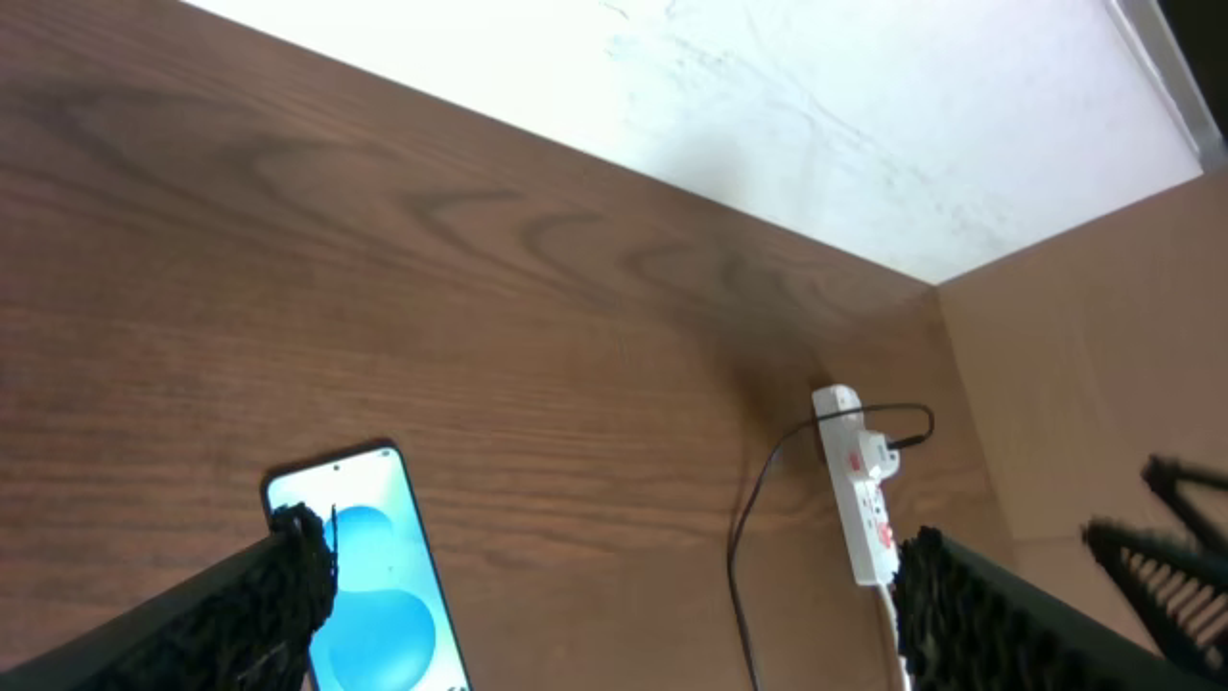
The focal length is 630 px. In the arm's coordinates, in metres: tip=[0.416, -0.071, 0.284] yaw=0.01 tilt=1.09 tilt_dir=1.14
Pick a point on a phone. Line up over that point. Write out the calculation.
Phone: pixel (386, 649)
Spot straight below the gripper: (228, 628)
Error right in the image ≈ 0.075 m
Error up in the image ≈ -0.008 m
Image right, in the arm's axes = (cos(yaw), sin(yaw)) = (cos(0.01), sin(0.01)) = (1.000, 0.010)
Image up, in the arm's axes = (-sin(yaw), cos(yaw)) = (-0.010, 1.000)
Move = error right × image right + error up × image up = 0.075 × (1.000, 0.010) + (-0.008) × (-0.010, 1.000) = (0.075, -0.007) m
Target = tip + move = (0.416, -0.071) + (0.075, -0.007) = (0.491, -0.078) m
Length of the move = √(0.075² + (-0.007)²) = 0.075 m
Lined up already (within 0.02 m)? 0.075 ≥ 0.02, so no
